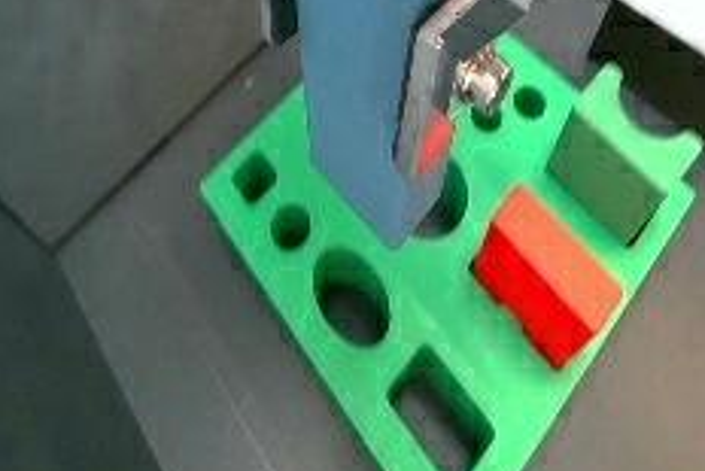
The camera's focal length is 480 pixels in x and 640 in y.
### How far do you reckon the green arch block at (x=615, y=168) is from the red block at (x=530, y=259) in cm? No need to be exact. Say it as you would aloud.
Seven centimetres

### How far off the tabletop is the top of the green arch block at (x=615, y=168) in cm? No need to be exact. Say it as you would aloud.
Ten centimetres

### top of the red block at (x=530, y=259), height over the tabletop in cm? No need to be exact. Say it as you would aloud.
Ten centimetres

